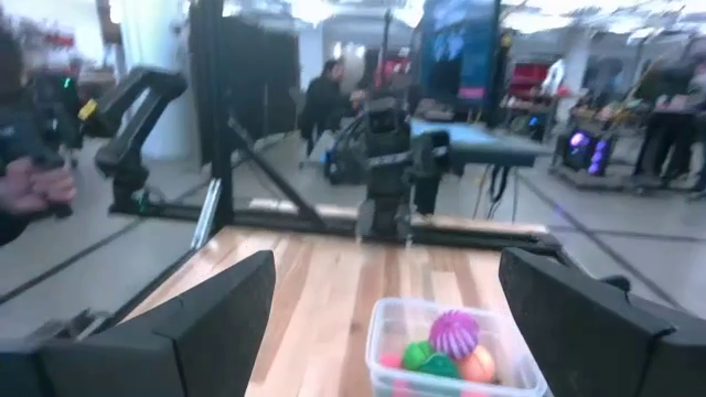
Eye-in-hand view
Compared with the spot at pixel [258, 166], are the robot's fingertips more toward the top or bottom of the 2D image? bottom
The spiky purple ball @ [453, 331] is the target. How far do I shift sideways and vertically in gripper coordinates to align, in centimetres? 9.7 to the right and 21.1 down
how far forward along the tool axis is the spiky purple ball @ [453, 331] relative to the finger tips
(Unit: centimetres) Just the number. 21.7
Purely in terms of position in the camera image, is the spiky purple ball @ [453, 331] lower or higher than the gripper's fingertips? lower
